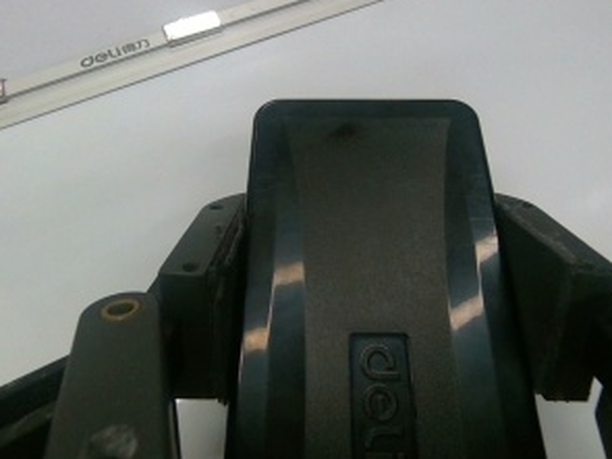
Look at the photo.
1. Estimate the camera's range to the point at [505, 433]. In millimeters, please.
65 millimeters, roughly.
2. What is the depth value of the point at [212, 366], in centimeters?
It's about 7.0 centimeters away.
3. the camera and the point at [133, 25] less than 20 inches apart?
yes
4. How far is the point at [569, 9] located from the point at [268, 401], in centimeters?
Roughly 17.4 centimeters.
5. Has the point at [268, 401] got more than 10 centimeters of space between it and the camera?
no
